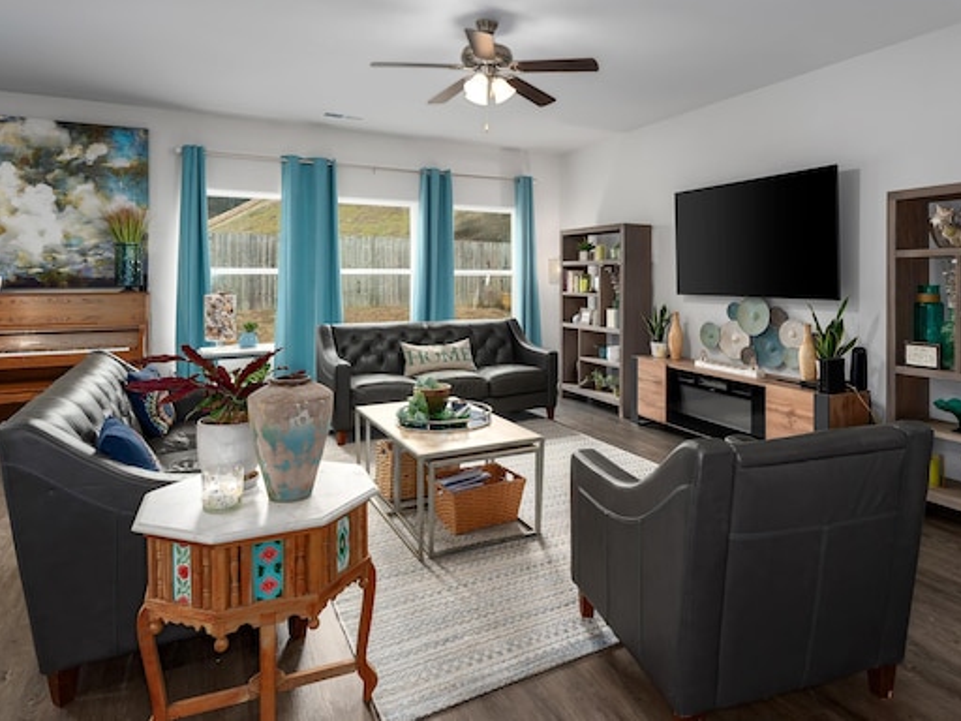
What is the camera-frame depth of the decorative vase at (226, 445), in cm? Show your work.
Edges: (196, 449), (255, 449)
Actual size parallel to the image plane ≈ 15.9 cm
Size in pixels = 255 − 196 = 59 px
Focal length ≈ 650 px
Distance = focal length × actual size / size in pixels = 650 × 15.9 / 59 = 175.2 cm
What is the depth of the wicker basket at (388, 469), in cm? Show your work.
Edges: (389, 441), (389, 502)
Actual size parallel to the image plane ≈ 34.9 cm
Size in pixels = 502 − 441 = 61 px
Distance = focal length × actual size / size in pixels = 650 × 34.9 / 61 = 371.9 cm
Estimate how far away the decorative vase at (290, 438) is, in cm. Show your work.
Edges: (291, 375), (291, 502)
Actual size parallel to the image plane ≈ 34.1 cm
Size in pixels = 502 − 375 = 127 px
Distance = focal length × actual size / size in pixels = 650 × 34.1 / 127 = 174.5 cm
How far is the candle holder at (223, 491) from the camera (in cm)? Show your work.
Edges: (222, 465), (222, 512)
Actual size parallel to the image plane ≈ 12.6 cm
Size in pixels = 512 − 465 = 47 px
Distance = focal length × actual size / size in pixels = 650 × 12.6 / 47 = 174.3 cm
